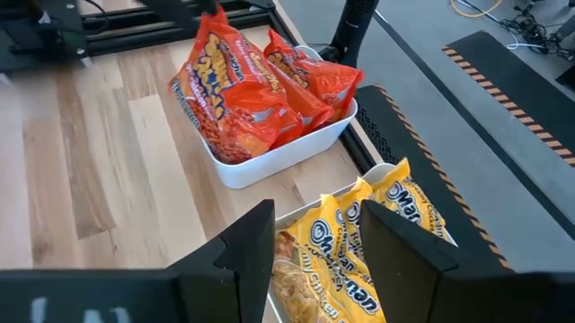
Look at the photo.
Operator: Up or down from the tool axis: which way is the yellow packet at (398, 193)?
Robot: down
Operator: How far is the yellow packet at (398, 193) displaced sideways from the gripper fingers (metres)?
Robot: right by 0.100
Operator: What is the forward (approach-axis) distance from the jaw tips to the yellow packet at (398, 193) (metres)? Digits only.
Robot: 0.176
